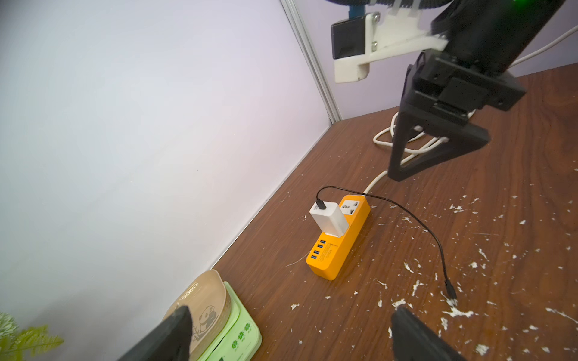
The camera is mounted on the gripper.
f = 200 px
**Question:** What's the depth of the spot at pixel (x=141, y=74) in this frame in mm? Tell me briefly.
**Answer:** 446 millimeters from the camera.

**Question:** Estimate the distance from the camera to the spot at pixel (x=352, y=183). Measure in mm. Tell me briefly.
**Answer:** Around 484 millimeters.

**Question:** Length of the straight line joining the spot at pixel (x=369, y=333) and the spot at pixel (x=352, y=183) in mm? Tell me briefly.
**Answer:** Best guess: 300 millimeters.

**Question:** Estimate the distance from the camera to the spot at pixel (x=290, y=212). Measure in mm. Answer in a sentence.
**Answer:** I'd say 534 millimeters.

